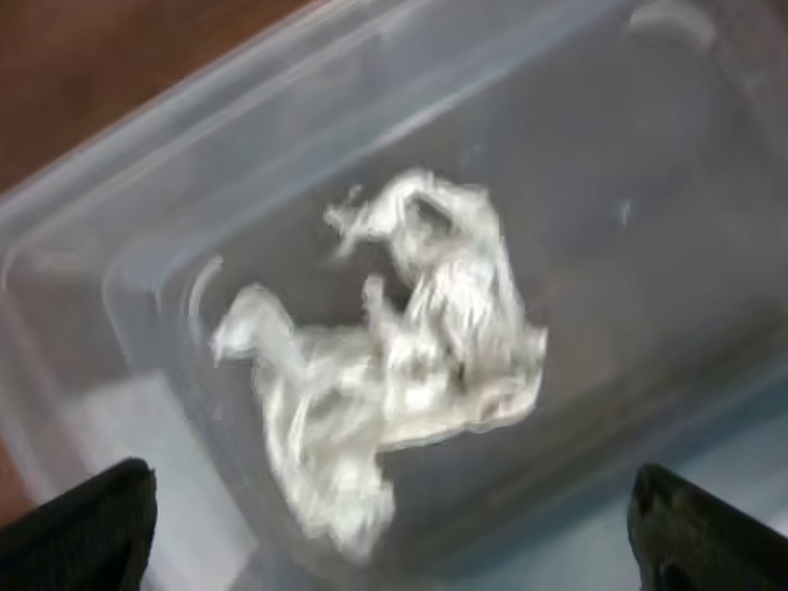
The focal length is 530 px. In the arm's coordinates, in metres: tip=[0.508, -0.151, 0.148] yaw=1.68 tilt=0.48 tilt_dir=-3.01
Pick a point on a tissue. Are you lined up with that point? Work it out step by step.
Tissue: pixel (401, 360)
Where the gripper would land: (394, 396)
Gap right in the image ≈ 0.003 m
Gap up in the image ≈ 0.015 m
Image right, in the arm's axes = (cos(yaw), sin(yaw)) = (cos(1.68), sin(1.68)) = (-0.109, 0.994)
Image up, in the arm's axes = (-sin(yaw), cos(yaw)) = (-0.994, -0.109)
Move = gap right * image right + gap up * image up = 0.003 * (-0.109, 0.994) + 0.015 * (-0.994, -0.109) = (-0.015, 0.001) m
Goal = tip + move = (0.508, -0.151) + (-0.015, 0.001) = (0.493, -0.150) m
Distance to move = sqrt((-0.015)^2 + 0.001^2) = 0.015 m
Lined up (within 0.02 m)? 0.015 < 0.02, so yes
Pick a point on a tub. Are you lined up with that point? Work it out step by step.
Tub: pixel (51, 279)
Where the gripper would land: (394, 396)
Gap right in the image ≈ -0.151 m
Gap up in the image ≈ 0.048 m
Image right, in the arm's axes = (cos(yaw), sin(yaw)) = (cos(1.68), sin(1.68)) = (-0.109, 0.994)
Image up, in the arm's axes = (-sin(yaw), cos(yaw)) = (-0.994, -0.109)
Move = gap right * image right + gap up * image up = -0.151 * (-0.109, 0.994) + 0.048 * (-0.994, -0.109) = (-0.031, -0.155) m
Goal = tip + move = (0.508, -0.151) + (-0.031, -0.155) = (0.477, -0.306) m
Distance to move = sqrt((-0.031)^2 + (-0.155)^2) = 0.158 m
Lined up (within 0.02 m)? 0.158 >= 0.02, so no
